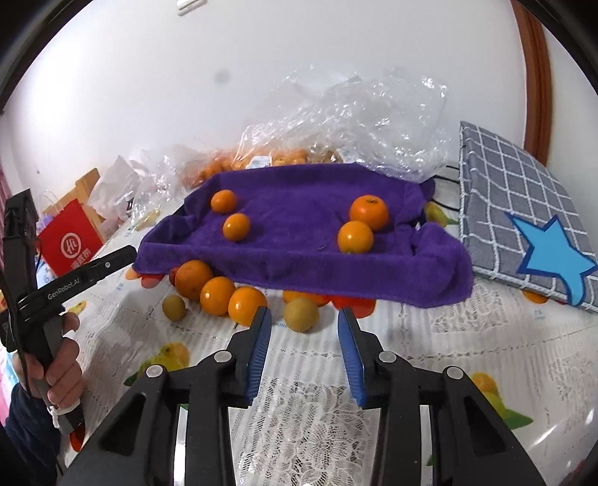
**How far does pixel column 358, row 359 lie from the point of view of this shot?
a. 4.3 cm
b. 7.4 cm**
b

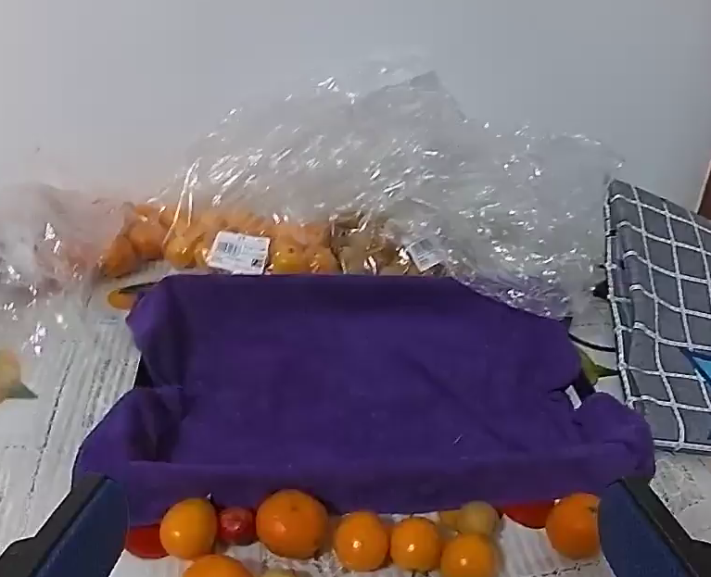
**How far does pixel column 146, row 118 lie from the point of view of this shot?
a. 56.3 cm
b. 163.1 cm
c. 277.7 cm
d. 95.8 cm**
a

